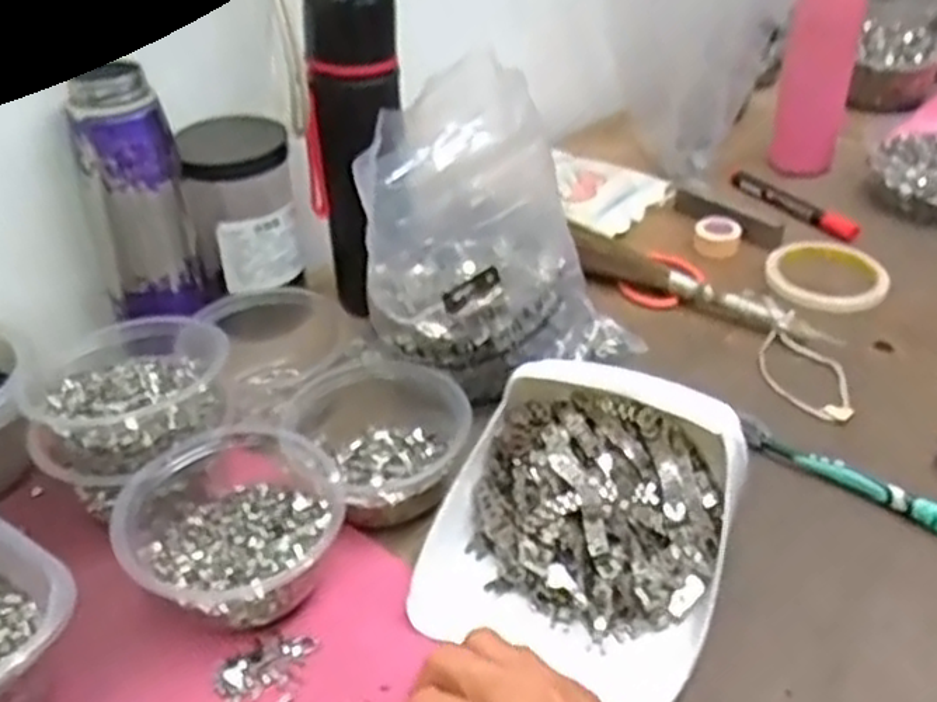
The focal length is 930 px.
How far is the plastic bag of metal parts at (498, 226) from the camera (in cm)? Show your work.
Endpoints: (467, 56), (604, 361)
Actual size ≈ 23.2 cm
Apparent size = sqrt((604 - 467)^2 + (361 - 56)^2) = 334 px
Distance = focal length * actual size / apparent size = 930 * 23.2 / 334 = 64.6 cm
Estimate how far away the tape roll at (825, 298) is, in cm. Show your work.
Endpoints: (764, 264), (890, 286)
Actual size ≈ 11.0 cm
Apparent size = sqrt((890 - 764)^2 + (286 - 264)^2) = 128 px
Distance = focal length * actual size / apparent size = 930 * 11.0 / 128 = 79.9 cm
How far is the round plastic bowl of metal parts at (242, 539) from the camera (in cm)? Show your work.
Endpoints: (109, 521), (344, 519)
Actual size ≈ 12.9 cm
Apparent size = sqrt((344 - 109)^2 + (521 - 519)^2) = 235 px
Distance = focal length * actual size / apparent size = 930 * 12.9 / 235 = 51.1 cm
